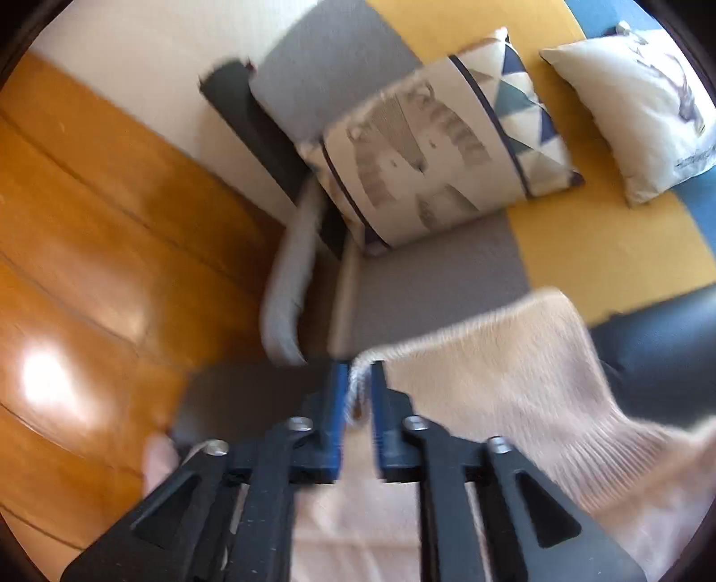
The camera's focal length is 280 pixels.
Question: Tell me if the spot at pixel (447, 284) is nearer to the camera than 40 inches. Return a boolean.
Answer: True

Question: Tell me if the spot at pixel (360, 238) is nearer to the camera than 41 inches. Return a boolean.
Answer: True

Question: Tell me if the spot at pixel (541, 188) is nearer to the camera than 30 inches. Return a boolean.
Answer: True

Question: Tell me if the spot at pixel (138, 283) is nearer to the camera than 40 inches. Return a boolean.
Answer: True

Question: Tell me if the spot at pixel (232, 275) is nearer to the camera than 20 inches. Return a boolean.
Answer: False

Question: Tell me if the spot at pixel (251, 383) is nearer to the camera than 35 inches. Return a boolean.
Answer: True

